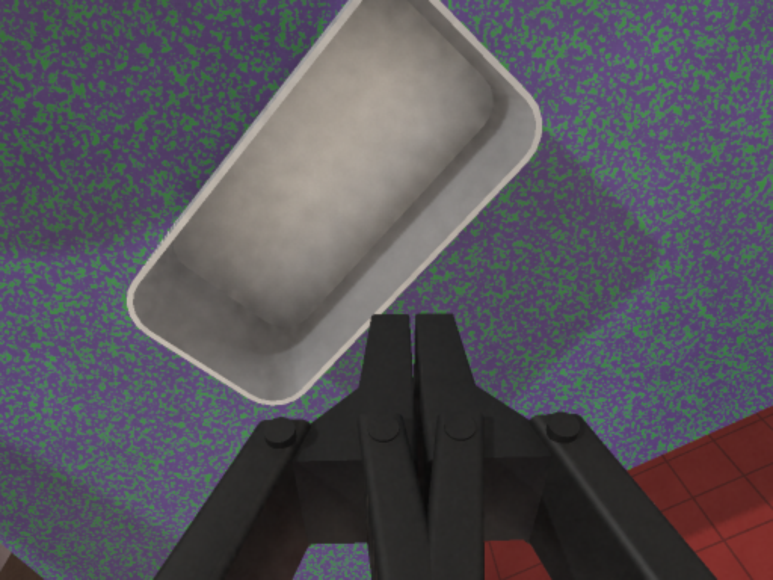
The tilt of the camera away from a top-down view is 26°.
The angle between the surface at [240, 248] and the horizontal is 0°.
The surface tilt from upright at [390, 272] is 0°.
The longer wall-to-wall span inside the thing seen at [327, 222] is 13.5cm.
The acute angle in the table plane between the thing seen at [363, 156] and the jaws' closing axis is 47°.
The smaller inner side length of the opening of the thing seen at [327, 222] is 6.6cm.
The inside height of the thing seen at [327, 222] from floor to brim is 5.5cm.
